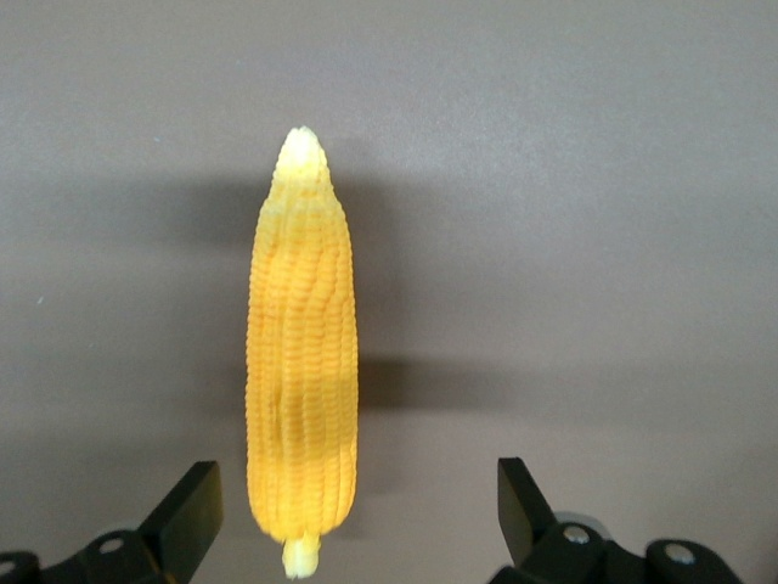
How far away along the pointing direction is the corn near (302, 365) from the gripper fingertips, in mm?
33mm along the approach axis.
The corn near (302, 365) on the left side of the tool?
Yes.
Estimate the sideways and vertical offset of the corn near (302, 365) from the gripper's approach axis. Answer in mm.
The gripper should go 26mm left and 27mm up.
